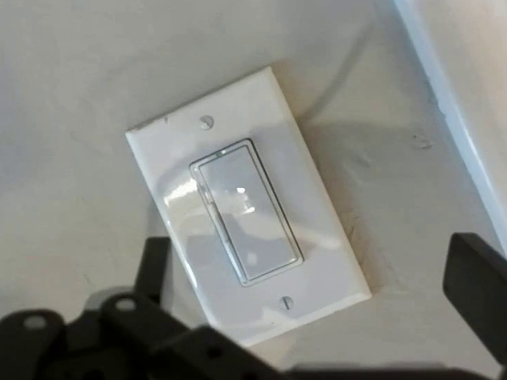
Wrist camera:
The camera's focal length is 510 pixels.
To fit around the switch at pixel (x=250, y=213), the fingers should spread 33 mm.
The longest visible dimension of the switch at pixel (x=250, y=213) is 65 mm.
